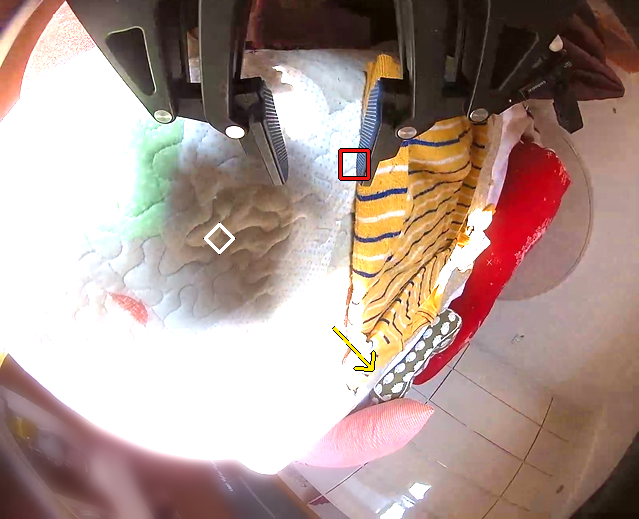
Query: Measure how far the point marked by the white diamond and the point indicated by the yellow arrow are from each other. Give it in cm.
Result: 39.3
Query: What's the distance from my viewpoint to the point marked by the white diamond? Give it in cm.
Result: 13.9
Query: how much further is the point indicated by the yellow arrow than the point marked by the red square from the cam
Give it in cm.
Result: 22.4
